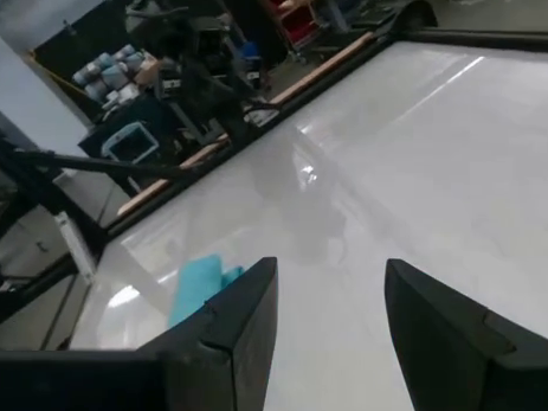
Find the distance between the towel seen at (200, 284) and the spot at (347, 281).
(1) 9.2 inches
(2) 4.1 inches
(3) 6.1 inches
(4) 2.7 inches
(3)
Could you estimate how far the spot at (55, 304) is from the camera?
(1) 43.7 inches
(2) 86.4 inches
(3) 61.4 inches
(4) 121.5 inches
(4)
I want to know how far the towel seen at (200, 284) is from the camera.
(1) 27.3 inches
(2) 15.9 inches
(2)
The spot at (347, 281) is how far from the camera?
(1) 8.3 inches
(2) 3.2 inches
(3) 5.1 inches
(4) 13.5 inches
(4)
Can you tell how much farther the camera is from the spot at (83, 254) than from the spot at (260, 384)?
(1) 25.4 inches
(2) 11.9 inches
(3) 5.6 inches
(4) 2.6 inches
(1)
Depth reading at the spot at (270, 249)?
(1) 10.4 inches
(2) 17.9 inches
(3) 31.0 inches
(2)
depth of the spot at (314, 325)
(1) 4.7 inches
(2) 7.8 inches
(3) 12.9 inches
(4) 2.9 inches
(3)
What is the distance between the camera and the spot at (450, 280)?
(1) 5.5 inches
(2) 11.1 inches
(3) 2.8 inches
(2)
